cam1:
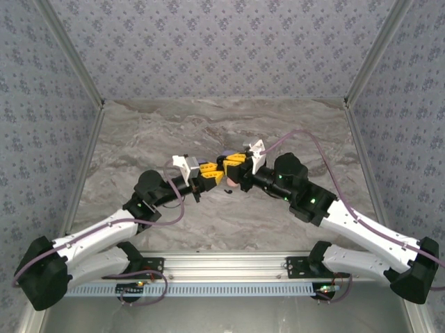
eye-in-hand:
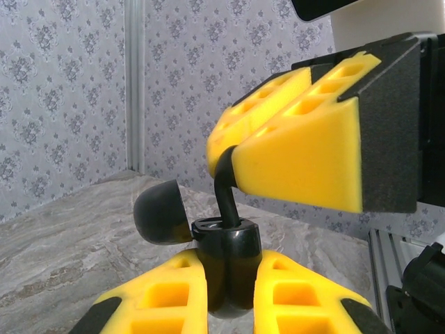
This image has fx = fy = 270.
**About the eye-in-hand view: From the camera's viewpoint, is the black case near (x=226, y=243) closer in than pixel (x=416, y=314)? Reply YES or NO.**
YES

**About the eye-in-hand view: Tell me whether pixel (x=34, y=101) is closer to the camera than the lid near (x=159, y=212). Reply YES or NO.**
NO

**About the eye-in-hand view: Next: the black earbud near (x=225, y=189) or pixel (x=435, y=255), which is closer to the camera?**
the black earbud near (x=225, y=189)

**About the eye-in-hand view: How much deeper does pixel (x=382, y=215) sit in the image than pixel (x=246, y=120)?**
~55 cm

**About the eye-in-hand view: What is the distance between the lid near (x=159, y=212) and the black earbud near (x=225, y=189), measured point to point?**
~2 cm

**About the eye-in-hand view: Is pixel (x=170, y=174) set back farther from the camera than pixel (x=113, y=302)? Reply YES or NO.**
YES

